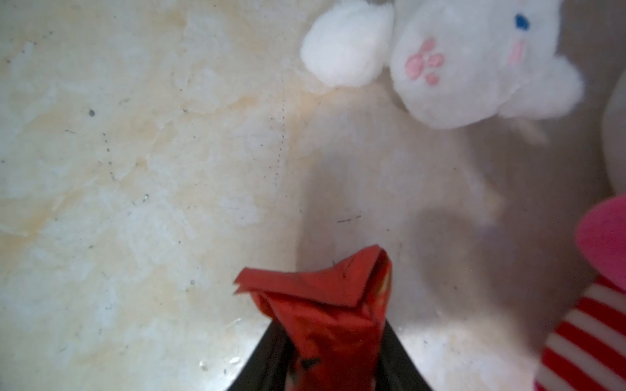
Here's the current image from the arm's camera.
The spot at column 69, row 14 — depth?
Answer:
11.9 cm
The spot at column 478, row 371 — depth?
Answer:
10.8 cm
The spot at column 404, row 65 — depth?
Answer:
8.7 cm
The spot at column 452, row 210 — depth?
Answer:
11.3 cm
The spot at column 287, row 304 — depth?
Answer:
7.1 cm
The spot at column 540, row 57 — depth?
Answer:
7.6 cm
